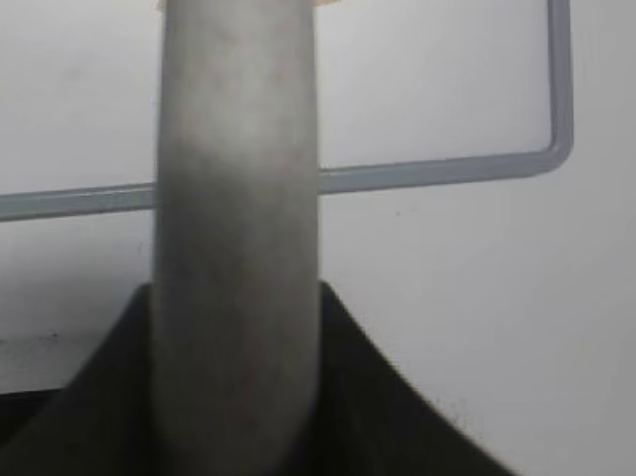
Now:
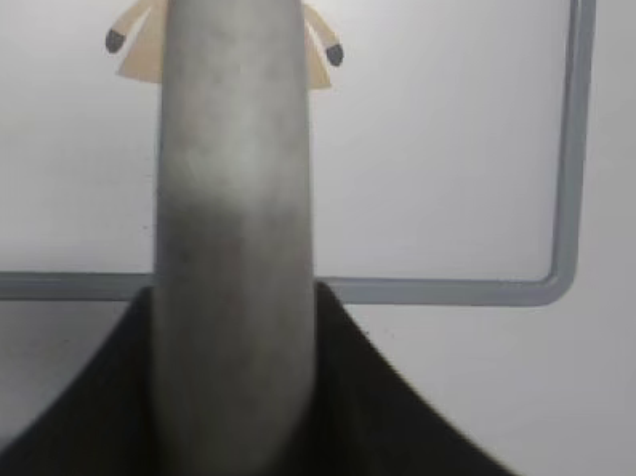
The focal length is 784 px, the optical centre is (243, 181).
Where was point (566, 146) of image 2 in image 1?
[553, 30]
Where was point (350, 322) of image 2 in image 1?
on the gripper
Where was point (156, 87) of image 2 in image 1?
hidden
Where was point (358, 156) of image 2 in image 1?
[371, 59]
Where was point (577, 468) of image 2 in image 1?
[590, 311]
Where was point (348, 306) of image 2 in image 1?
[376, 191]
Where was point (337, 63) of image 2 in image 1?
out of view
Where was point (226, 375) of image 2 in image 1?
moved
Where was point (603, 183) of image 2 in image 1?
[590, 60]
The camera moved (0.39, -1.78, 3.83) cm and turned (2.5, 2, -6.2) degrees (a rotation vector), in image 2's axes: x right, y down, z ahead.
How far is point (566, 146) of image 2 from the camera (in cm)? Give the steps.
Same point in image 1: (553, 30)
Lens distortion: small
With the camera's turn undone = (553, 30) rotated by (-2.5, -2, 6.2) degrees = (532, 99)
Disparity in y = 99 - 146 = -47 px
Pixels from centre = 99 - 181 = -82 px
Depth = (focal length · move down - pixels from centre · move ahead) / disparity = (784 · (-1.78) - (-82) · 3.83) / (-47) = (-1395.52 - (-314.06)) / (-47) = -1081.46 / (-47) = 23.0 cm
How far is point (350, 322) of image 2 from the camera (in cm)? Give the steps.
Same point in image 1: it moves with the camera, so can't triangulate
Depth by eye ≈ 10.3 cm
